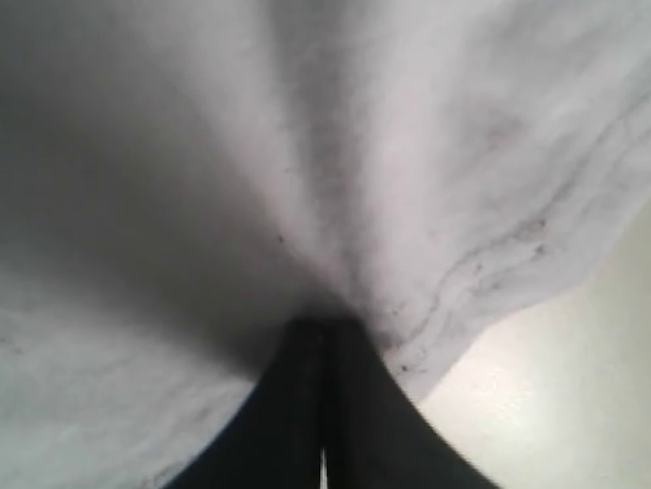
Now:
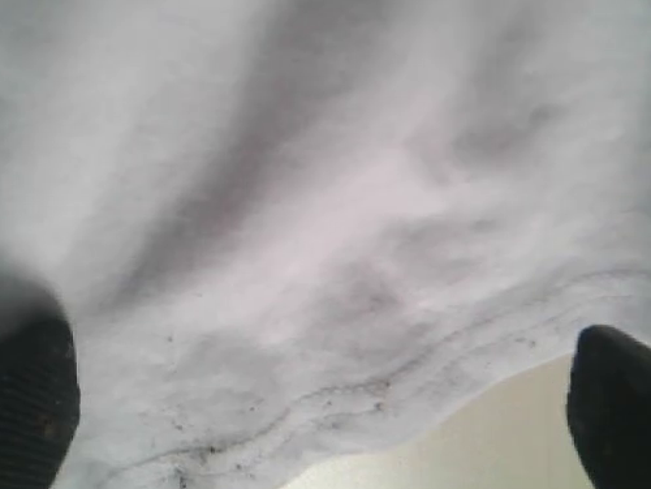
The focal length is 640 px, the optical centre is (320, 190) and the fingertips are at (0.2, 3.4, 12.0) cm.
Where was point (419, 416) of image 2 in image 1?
[595, 239]
